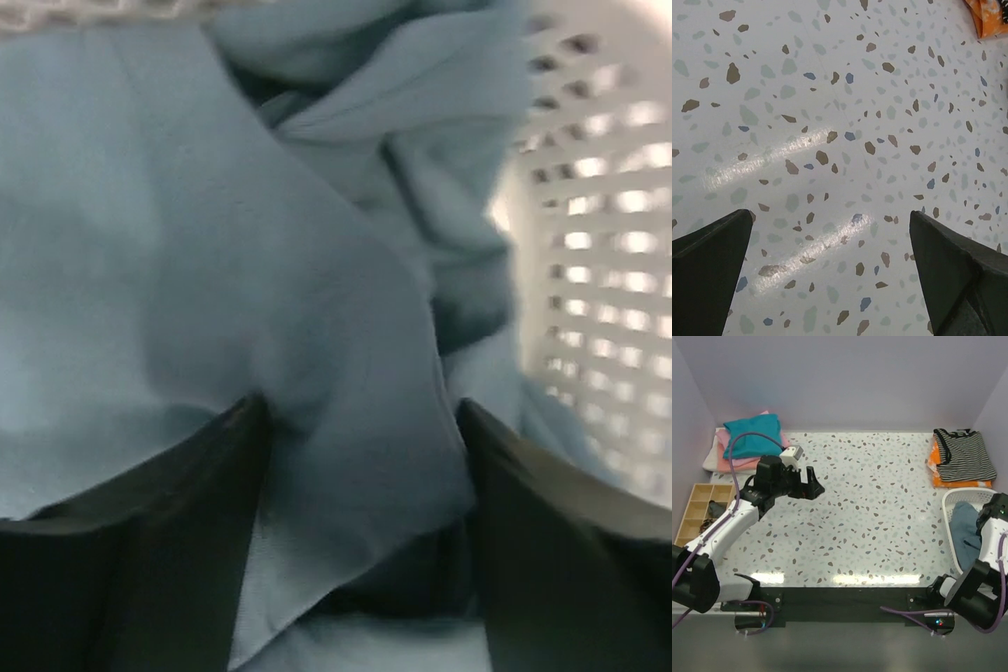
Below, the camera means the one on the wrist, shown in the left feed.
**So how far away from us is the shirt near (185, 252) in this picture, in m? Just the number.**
0.129

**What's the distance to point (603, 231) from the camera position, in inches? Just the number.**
6.4

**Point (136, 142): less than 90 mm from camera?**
No.

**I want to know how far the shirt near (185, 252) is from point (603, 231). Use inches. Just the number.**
4.8

